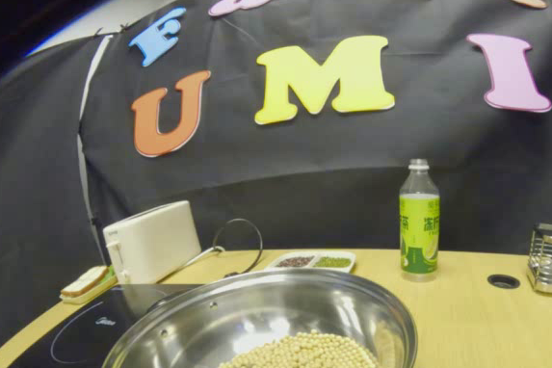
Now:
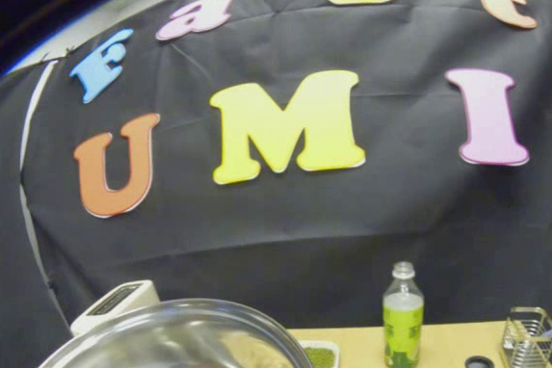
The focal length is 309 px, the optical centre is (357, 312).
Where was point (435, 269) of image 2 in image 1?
[466, 203]
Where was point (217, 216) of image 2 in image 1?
[255, 152]
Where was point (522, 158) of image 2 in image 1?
[545, 106]
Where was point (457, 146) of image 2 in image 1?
[481, 93]
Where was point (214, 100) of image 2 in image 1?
[260, 59]
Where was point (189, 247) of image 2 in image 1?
[228, 180]
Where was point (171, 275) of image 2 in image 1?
[210, 204]
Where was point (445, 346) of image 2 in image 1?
[468, 263]
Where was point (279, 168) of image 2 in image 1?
[315, 110]
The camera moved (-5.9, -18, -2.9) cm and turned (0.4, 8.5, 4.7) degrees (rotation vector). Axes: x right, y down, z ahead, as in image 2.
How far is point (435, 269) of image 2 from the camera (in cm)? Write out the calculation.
Match in image 1: (466, 203)
Lens distortion: too large to triangulate
Depth by eye ≈ 72.4 cm
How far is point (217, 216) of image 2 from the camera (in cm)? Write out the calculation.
Match in image 1: (255, 152)
Lens distortion: too large to triangulate
Depth by eye ≈ 66.1 cm
